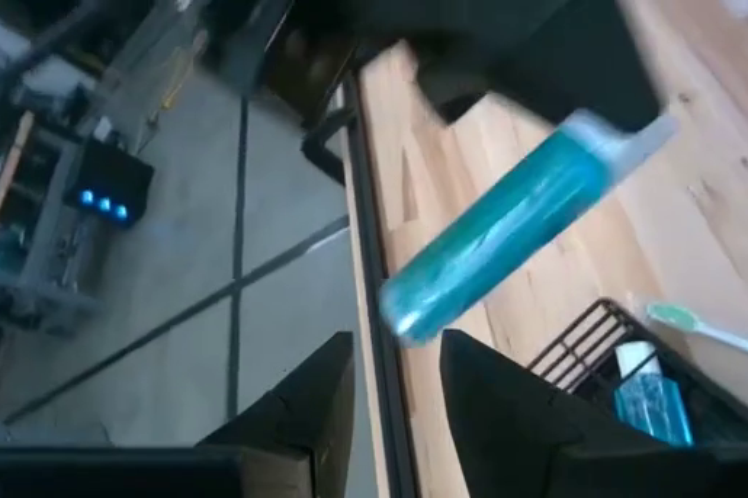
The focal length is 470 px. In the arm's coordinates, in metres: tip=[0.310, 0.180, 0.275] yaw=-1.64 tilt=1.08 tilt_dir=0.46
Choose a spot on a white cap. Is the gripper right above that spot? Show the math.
White cap: pixel (635, 350)
Spot straight below the gripper: (695, 462)
Offset right in the image ~ -0.007 m
Offset up in the image ~ 0.066 m
Image right, in the arm's axes = (cos(yaw), sin(yaw)) = (cos(-1.64), sin(-1.64)) = (-0.069, -0.998)
Image up, in the arm's axes = (-sin(yaw), cos(yaw)) = (0.998, -0.069)
Move = offset right * image right + offset up * image up = -0.007 * (-0.069, -0.998) + 0.066 * (0.998, -0.069) = (0.066, 0.002) m
Goal = tip + move = (0.310, 0.180) + (0.066, 0.002) = (0.376, 0.182) m
Length of the move = sqrt(0.066**2 + 0.002**2) = 0.066 m
Lined up (within 0.02 m)? 0.066 >= 0.02, so no
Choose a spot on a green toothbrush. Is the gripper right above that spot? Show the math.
Green toothbrush: pixel (657, 309)
Spot straight below the gripper: (695, 462)
Offset right in the image ~ 0.008 m, after correcting for the viewing angle (in raw pixels, the point is left of the landing spot)
Offset up in the image ~ 0.101 m
Image right, in the arm's axes = (cos(yaw), sin(yaw)) = (cos(-1.64), sin(-1.64)) = (-0.069, -0.998)
Image up, in the arm's axes = (-sin(yaw), cos(yaw)) = (0.998, -0.069)
Move = offset right * image right + offset up * image up = 0.008 * (-0.069, -0.998) + 0.101 * (0.998, -0.069) = (0.100, -0.015) m
Goal = tip + move = (0.310, 0.180) + (0.100, -0.015) = (0.410, 0.165) m
Length of the move = sqrt(0.100**2 + (-0.015)**2) = 0.101 m
Lined up (within 0.02 m)? 0.101 >= 0.02, so no
